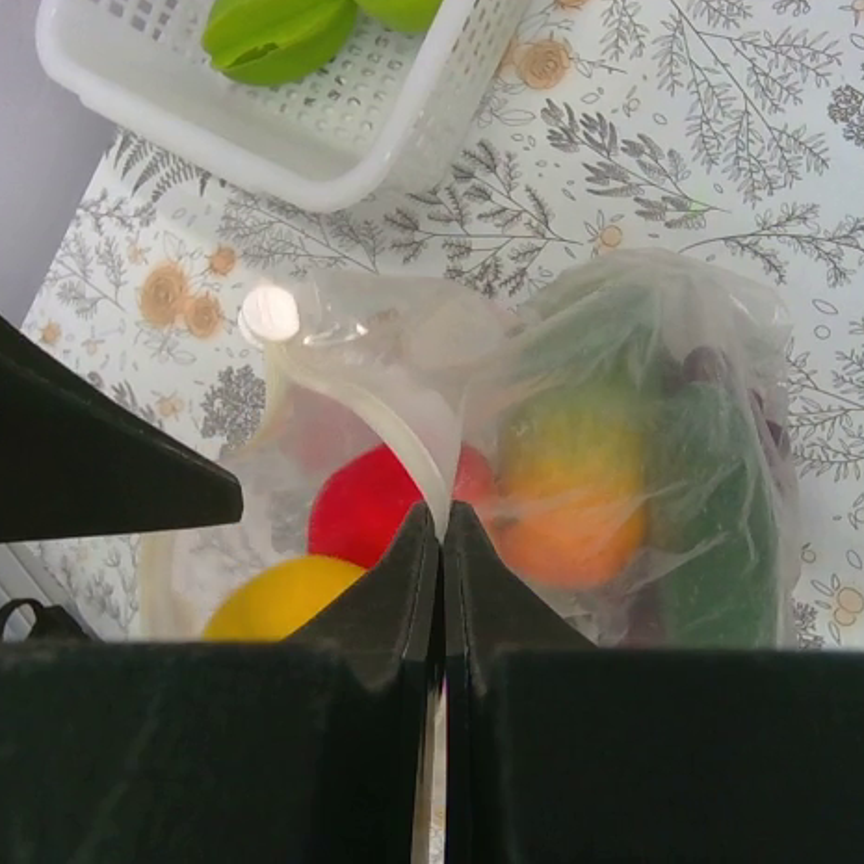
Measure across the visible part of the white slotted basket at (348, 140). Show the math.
Physical size ≈ 22.0 cm
Opposite edges: (75, 91), (484, 91)
Size in pixels = 484 - 75 = 409 px
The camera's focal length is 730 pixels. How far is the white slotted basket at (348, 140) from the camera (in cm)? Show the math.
Distance = focal length × physical size / size in pixels = 730 × 22.0 / 409 = 39.3 cm
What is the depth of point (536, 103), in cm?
38.9
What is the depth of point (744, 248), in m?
0.341
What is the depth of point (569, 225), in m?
0.379
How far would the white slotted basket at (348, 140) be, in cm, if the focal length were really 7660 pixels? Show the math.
Distance = focal length × physical size / size in pixels = 7660 × 22.0 / 409 = 412.0 cm
